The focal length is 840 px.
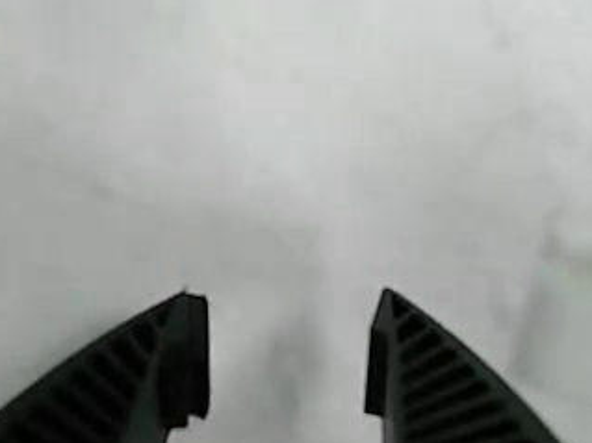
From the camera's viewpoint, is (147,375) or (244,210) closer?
(147,375)

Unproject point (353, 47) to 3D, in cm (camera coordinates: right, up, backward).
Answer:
(0.9, 2.8, -13.6)

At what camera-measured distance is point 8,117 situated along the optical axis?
132 mm

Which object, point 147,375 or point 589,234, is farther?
point 589,234

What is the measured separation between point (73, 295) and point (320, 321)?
4.2 centimetres

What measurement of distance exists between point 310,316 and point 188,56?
0.048 metres

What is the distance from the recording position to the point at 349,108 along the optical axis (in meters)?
0.138

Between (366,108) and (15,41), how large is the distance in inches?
2.26

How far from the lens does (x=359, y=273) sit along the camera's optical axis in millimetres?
143

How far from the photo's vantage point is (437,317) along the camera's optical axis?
0.146 metres

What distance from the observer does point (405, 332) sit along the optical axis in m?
0.122

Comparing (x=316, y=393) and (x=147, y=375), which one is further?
(x=316, y=393)

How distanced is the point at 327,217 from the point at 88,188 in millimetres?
40

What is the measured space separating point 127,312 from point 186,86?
3.9 cm

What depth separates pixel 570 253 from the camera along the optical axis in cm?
14.5

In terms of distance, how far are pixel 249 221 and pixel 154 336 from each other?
0.028 metres

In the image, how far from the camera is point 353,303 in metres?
0.144

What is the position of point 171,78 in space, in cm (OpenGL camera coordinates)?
(-2.0, 2.3, -13.4)

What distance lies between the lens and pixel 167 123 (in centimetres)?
13.5

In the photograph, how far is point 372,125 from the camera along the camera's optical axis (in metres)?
0.139

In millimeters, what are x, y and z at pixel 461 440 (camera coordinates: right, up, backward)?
(19, -25, -97)
